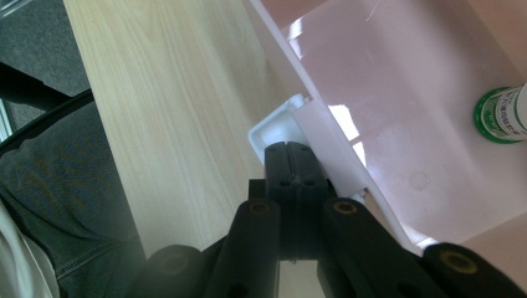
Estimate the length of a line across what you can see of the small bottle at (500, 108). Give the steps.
Actual size ≈ 3.7 cm
Edge pixels: (500, 88), (500, 143)
Size in pixels = 143 − 88 = 55 px
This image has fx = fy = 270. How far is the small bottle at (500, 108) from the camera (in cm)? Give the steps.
Distance = focal length × actual size ÷ size in pixels = 270 × 3.7 ÷ 55 = 18.2 cm
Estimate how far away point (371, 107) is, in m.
0.202
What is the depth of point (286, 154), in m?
0.108
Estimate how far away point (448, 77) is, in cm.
19.4
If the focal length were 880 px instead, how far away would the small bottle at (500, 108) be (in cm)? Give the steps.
Distance = focal length × actual size ÷ size in pixels = 880 × 3.7 ÷ 55 = 59.2 cm
